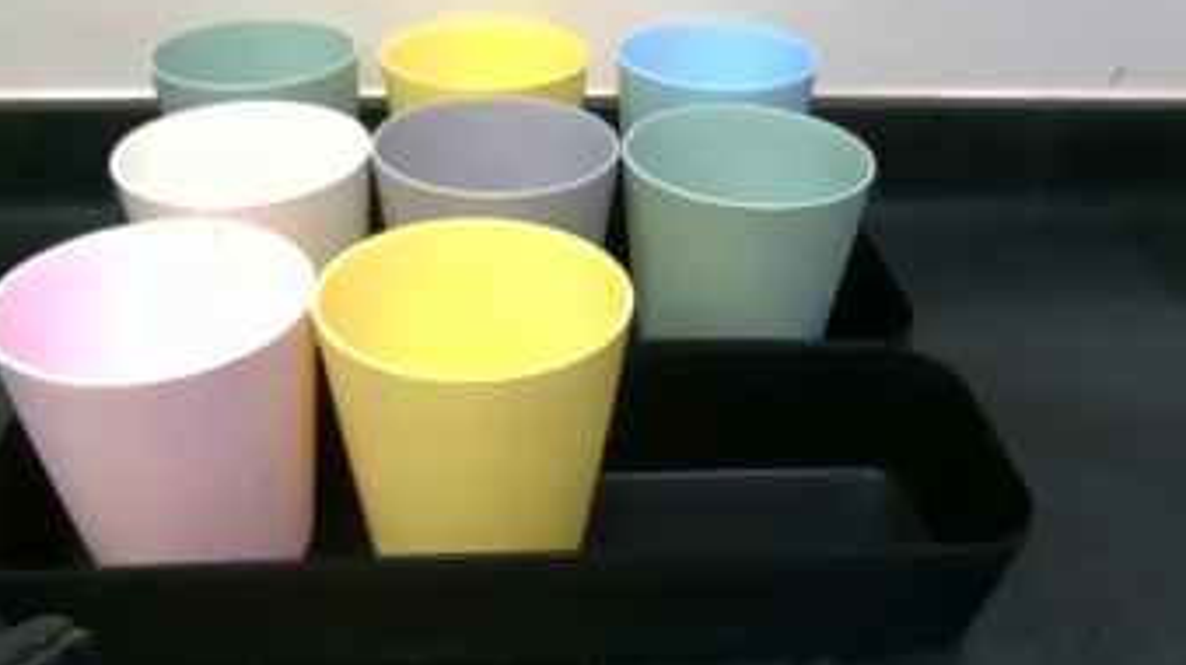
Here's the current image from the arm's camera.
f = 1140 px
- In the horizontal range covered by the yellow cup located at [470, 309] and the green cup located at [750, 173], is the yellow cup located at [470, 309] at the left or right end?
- Left.
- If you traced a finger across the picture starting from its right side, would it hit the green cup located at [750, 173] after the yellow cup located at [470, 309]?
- No.
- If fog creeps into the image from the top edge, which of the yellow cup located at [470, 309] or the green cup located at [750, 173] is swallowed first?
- The green cup.
